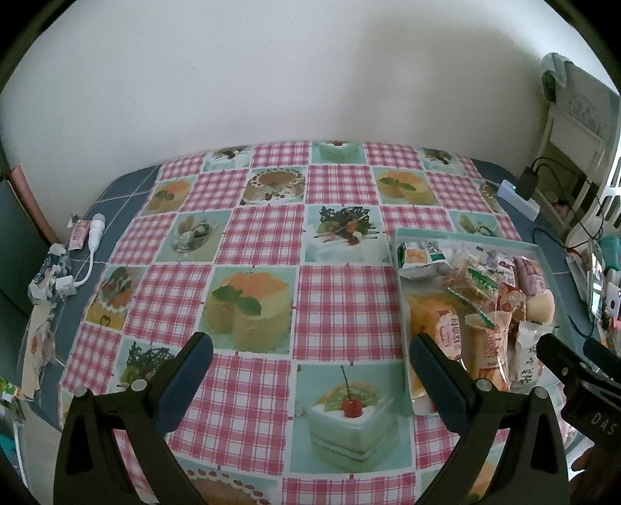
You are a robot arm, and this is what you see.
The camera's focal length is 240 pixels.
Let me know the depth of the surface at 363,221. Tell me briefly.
I'd estimate 0.356 meters.
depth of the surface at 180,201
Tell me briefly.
0.426 meters from the camera.
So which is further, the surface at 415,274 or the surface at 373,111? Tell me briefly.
The surface at 373,111 sits farther back.
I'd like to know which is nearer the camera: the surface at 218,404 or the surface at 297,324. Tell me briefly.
Should be the surface at 218,404.
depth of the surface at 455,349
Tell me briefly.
0.181 meters or so.
